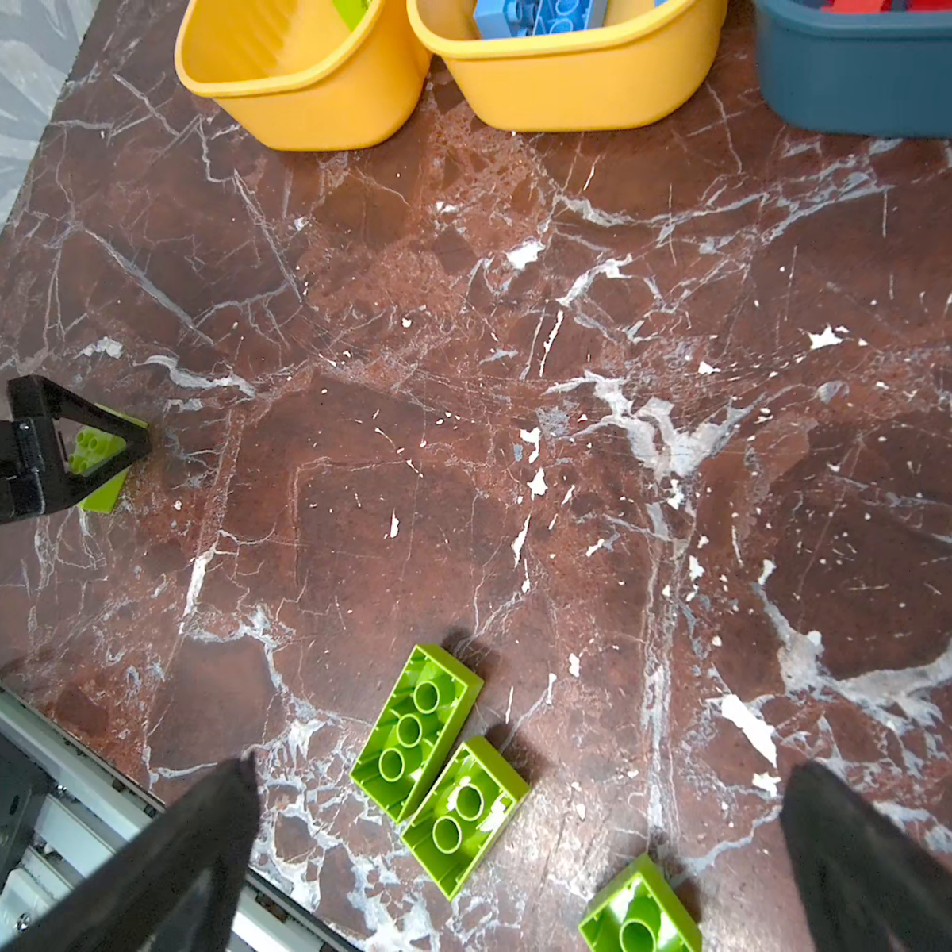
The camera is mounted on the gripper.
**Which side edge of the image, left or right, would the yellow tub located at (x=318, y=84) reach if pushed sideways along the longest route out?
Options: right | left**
right

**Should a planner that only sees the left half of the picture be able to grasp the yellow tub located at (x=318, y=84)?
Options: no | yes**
yes

